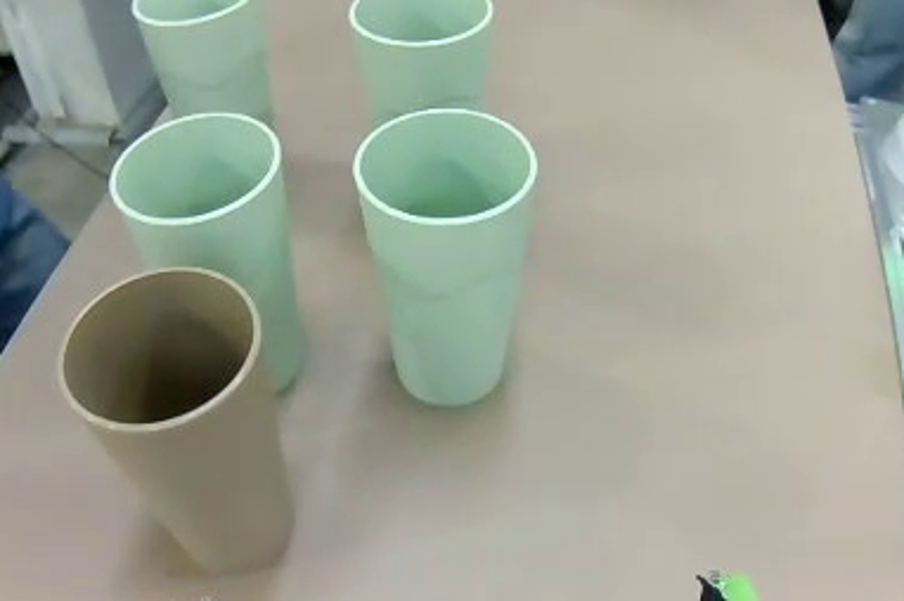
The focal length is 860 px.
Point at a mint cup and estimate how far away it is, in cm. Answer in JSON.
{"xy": [211, 81], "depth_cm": 55.9}
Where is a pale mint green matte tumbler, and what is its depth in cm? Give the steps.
Pixel: (448, 173)
Edges: (379, 271), (527, 241)
Apparent span = sqrt((527 - 379)^2 + (271 - 241)^2) = 151 px
Real span: about 7.5 cm
Distance from the camera = focal length * real span / apparent span = 860 * 7.5 / 151 = 42.7 cm
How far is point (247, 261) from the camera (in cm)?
42.8
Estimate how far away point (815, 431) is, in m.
0.481
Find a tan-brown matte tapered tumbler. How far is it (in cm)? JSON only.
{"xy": [164, 365], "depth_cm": 40.7}
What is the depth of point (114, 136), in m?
2.295
